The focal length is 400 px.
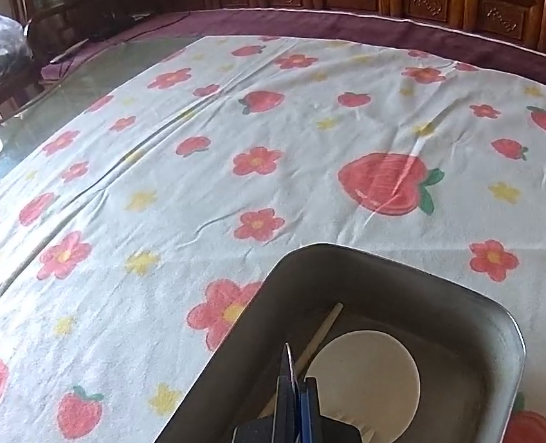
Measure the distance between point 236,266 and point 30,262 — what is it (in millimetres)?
199

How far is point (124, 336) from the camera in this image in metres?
0.234

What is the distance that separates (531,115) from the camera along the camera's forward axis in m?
0.361

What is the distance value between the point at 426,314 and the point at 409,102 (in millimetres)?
283

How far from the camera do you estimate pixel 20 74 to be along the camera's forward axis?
1.375 meters

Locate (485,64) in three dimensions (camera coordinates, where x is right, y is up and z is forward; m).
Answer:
(0.448, 0.364, 0.728)

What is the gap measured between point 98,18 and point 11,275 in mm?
1553

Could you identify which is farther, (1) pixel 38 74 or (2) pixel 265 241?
(1) pixel 38 74

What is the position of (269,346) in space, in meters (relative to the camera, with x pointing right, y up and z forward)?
(-0.002, -0.063, 0.194)

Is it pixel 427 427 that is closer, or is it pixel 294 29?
pixel 427 427

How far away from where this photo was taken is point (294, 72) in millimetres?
477

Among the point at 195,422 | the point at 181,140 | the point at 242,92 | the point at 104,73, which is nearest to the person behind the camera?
the point at 195,422

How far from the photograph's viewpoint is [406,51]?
0.499 m

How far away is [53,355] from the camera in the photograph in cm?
23.2

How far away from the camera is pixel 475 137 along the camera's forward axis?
33.6cm

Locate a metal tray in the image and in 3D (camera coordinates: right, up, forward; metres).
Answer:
(451,302), at (0.082, -0.035, 0.165)

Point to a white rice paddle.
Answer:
[368,381]

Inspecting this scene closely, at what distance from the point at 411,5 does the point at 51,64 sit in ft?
4.094

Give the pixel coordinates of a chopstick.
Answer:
[323,332]

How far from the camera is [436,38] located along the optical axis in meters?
0.851
